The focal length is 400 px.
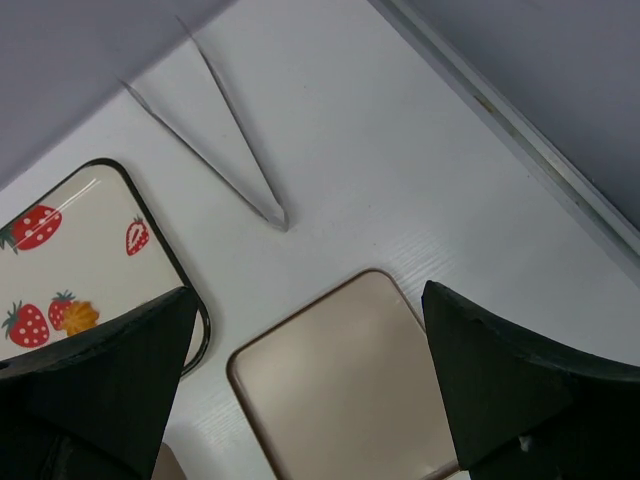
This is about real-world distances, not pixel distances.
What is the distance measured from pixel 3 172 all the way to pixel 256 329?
0.369m

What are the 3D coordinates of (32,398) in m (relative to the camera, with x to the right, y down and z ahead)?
(-0.049, 0.027, 0.067)

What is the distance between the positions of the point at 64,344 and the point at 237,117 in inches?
14.94

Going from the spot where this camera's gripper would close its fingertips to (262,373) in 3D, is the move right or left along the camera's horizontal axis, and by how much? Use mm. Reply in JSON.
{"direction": "left", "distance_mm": 52}

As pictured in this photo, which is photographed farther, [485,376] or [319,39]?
[319,39]

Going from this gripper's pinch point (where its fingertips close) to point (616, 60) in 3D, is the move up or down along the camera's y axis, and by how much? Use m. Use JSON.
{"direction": "up", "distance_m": 0.148}

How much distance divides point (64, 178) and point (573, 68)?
53.4cm

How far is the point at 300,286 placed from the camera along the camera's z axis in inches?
15.29

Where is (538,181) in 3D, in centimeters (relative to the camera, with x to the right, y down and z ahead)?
(20.3, -5.7, 36.7)

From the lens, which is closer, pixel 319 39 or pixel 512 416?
pixel 512 416

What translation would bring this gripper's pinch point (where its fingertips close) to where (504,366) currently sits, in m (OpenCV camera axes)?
(0.044, 0.007, -0.065)

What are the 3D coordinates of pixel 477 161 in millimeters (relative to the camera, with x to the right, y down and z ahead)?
(149, -78, 378)

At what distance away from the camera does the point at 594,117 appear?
32.5 centimetres

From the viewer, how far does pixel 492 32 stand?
36.2cm

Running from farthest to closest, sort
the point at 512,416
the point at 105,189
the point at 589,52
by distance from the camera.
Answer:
the point at 105,189
the point at 589,52
the point at 512,416

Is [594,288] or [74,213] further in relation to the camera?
[74,213]

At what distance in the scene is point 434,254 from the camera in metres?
0.370

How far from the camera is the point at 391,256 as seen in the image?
377 millimetres

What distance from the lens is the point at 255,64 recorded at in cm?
44.4

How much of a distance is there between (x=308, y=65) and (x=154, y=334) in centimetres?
38.8

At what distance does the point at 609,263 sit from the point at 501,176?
11.8cm

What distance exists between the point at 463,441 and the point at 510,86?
383 mm

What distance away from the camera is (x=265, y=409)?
0.372 m

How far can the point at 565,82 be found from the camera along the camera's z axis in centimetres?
32.8

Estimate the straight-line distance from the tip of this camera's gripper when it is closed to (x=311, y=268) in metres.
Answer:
0.241

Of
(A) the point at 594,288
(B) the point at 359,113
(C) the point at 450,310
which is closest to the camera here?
(C) the point at 450,310

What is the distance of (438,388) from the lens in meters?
0.347
